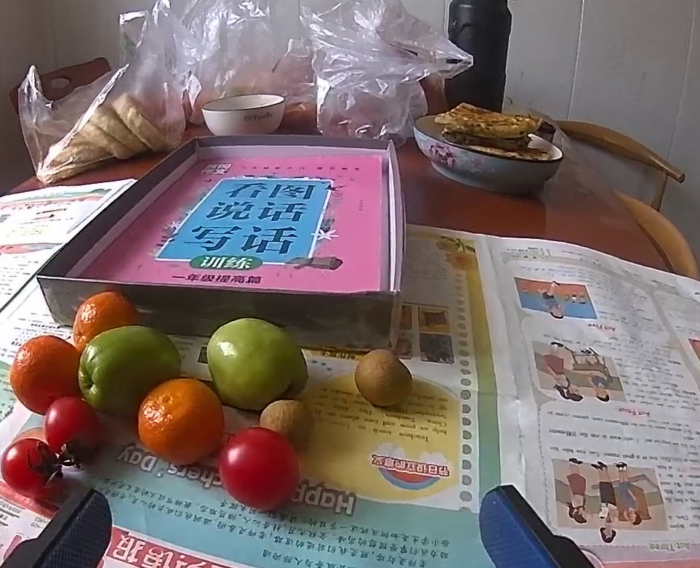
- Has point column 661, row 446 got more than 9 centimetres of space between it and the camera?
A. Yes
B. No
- A.
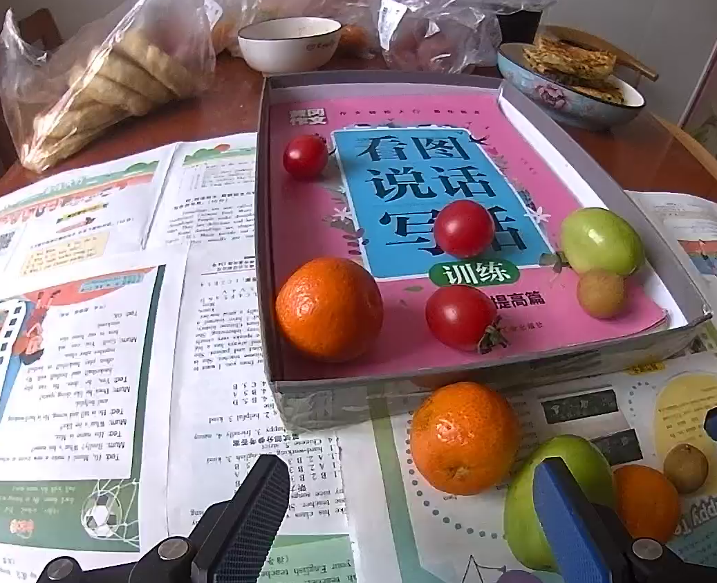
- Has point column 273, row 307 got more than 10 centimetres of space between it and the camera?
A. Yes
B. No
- A.
